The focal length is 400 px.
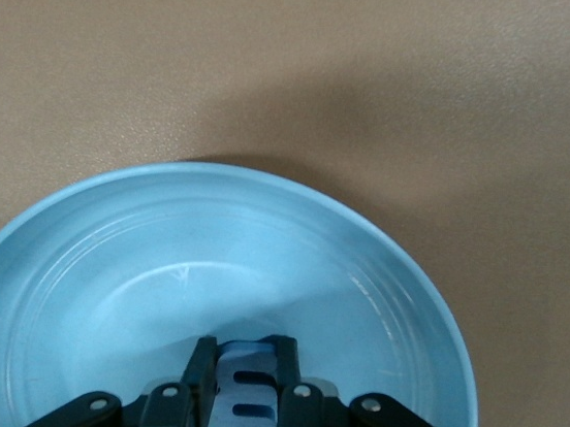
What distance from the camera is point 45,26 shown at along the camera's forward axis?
5.66 inches

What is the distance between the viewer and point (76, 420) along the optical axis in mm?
99

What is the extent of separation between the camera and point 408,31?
0.144 m

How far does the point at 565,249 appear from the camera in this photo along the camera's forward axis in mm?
158

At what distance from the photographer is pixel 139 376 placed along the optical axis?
0.162 m

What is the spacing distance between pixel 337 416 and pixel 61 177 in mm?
132

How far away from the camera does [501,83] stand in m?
0.147

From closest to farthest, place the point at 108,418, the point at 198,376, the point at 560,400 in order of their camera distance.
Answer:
the point at 108,418 → the point at 198,376 → the point at 560,400

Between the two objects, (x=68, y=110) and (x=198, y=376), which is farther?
(x=68, y=110)

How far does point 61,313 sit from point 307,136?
0.393 ft

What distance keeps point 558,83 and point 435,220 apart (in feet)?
0.210

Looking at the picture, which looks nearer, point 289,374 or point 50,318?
point 289,374

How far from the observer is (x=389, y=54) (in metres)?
0.145

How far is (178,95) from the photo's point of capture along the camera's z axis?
148mm

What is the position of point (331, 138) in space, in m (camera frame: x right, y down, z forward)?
(0.017, -0.028, 0.150)

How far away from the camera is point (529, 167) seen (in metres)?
0.152

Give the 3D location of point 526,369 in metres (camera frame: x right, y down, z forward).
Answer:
(0.100, 0.065, 0.166)

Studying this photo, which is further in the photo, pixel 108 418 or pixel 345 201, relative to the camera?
pixel 345 201

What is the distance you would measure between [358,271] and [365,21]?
3.51 inches

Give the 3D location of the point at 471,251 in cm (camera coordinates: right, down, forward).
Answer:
(7.2, 1.5, 15.7)

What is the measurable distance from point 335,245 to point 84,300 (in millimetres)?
102

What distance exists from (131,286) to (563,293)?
0.171 meters

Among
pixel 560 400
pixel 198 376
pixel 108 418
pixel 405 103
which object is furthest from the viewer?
pixel 560 400
